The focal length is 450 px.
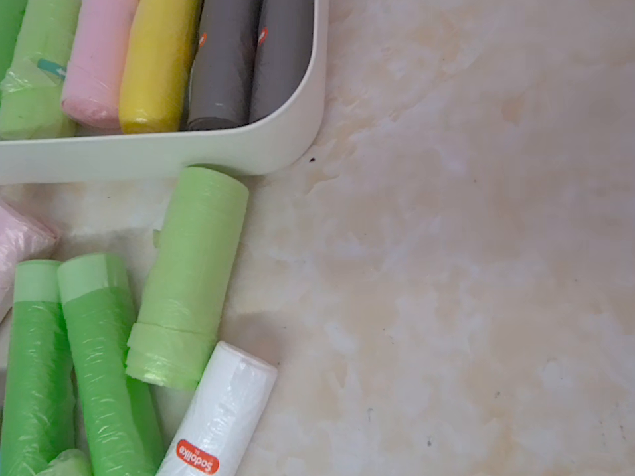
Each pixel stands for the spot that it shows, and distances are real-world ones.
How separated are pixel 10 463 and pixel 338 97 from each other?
32.5 centimetres

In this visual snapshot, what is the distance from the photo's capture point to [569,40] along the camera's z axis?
337mm

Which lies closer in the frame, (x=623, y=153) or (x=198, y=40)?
(x=623, y=153)

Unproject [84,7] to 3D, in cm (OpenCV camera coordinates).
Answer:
(-18.2, -16.6, 35.0)

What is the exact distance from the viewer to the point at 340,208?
0.324 m

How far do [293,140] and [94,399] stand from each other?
0.201 m

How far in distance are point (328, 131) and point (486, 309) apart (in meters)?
0.161

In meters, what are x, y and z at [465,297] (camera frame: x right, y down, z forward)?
(0.094, 0.037, 0.294)

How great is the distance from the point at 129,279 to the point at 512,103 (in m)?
0.302

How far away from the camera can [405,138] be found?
33.2 cm

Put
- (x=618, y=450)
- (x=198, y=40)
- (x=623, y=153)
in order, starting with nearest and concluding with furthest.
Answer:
1. (x=618, y=450)
2. (x=623, y=153)
3. (x=198, y=40)

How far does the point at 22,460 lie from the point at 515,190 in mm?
359

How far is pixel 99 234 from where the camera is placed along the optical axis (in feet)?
1.141

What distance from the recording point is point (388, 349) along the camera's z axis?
29.0cm

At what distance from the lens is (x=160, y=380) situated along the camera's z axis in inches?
10.23

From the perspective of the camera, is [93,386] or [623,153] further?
[623,153]

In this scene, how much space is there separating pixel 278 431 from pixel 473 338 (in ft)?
0.448

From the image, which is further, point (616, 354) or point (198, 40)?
point (198, 40)

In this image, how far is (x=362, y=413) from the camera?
28.0 cm

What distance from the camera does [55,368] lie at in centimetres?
28.7

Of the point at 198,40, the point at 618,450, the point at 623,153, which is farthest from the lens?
the point at 198,40

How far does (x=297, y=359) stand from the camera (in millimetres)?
295

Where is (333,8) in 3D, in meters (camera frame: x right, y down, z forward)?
(0.010, -0.169, 0.374)
